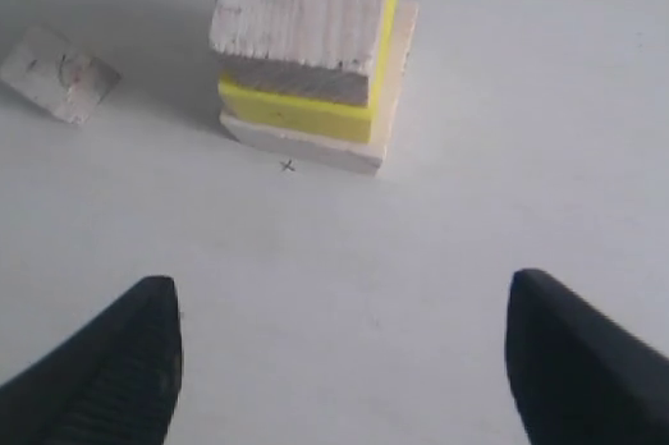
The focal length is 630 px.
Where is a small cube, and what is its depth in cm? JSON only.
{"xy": [46, 69], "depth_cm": 34.9}
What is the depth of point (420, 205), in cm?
36.7
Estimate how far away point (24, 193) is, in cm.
37.2
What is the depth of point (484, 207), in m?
0.367
